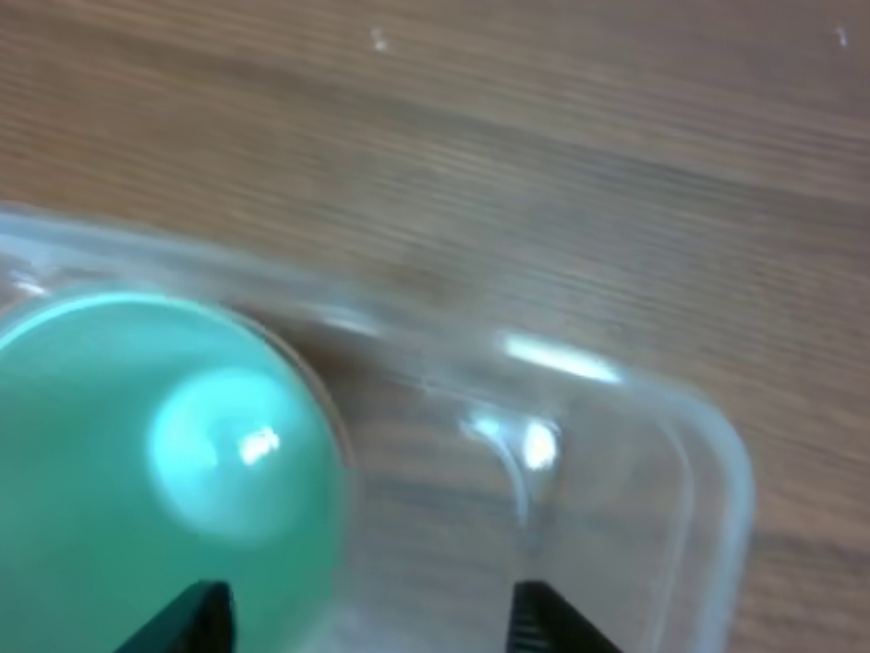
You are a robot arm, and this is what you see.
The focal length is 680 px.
[request] What's the z-distance of the teal cup seen at column 126, row 491 from the camera? A rough figure will do. Answer in a sentence.
[reply] It's about 15 cm away.
[request] Would the gripper have to move left or right to meet the teal cup seen at column 126, row 491? Tell me briefly.
[reply] Left!
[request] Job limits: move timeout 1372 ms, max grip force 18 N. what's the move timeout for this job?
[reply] The move timeout is 1372 ms.
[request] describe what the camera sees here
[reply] A blurry close-up of a round teal cup or bowl inside a clear plastic container on a wood-grain surface, with two dark gripper tips at the bottom edge.
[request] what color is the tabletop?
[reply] The tabletop is brown.
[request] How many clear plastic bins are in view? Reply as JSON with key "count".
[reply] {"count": 1}
